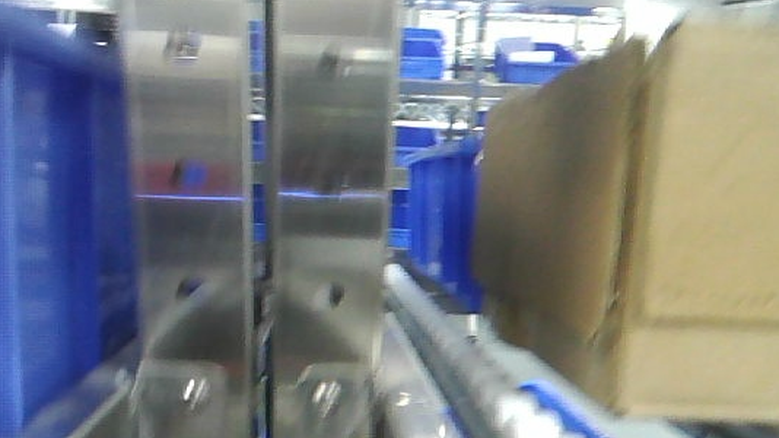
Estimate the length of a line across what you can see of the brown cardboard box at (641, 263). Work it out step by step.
Real span ≈ 18.7 cm
Opposite edges: (641, 44), (641, 413)
Span in the image = 413 - 44 = 369 px
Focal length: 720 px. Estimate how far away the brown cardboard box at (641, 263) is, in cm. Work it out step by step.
Distance from the camera = focal length · real span / span in the image = 720 · 18.7 / 369 = 36.5 cm
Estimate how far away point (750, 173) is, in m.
0.346
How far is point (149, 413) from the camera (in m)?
0.312
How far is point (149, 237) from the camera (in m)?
0.294
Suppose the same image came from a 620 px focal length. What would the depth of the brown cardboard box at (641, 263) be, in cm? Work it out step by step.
Distance from the camera = focal length · real span / span in the image = 620 · 18.7 / 369 = 31.4 cm
